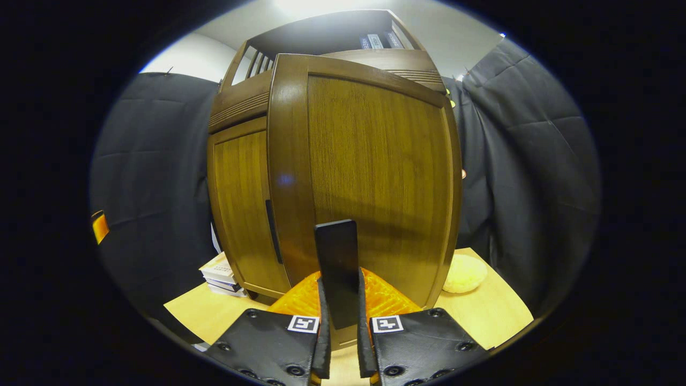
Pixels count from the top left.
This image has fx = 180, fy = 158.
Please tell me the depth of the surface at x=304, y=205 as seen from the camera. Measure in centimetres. 14.0
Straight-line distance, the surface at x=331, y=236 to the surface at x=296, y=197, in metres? 0.048
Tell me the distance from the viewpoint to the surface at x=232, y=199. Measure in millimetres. 339
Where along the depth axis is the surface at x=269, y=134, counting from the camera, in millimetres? 122
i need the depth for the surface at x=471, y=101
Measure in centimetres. 83.2
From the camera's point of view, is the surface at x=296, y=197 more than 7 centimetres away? Yes
